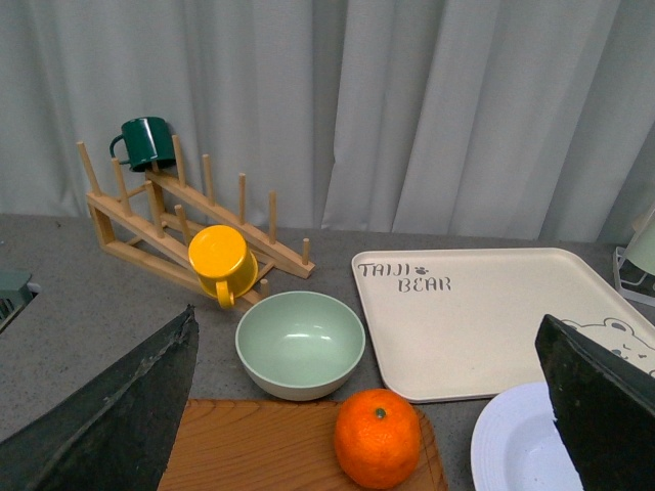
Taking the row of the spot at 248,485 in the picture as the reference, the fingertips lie above it.
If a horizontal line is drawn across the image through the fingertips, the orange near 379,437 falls below it.
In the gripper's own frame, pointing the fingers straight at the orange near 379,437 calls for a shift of 3.0 centimetres right and 21.5 centimetres down.
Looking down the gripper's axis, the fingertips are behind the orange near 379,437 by 12.2 centimetres.
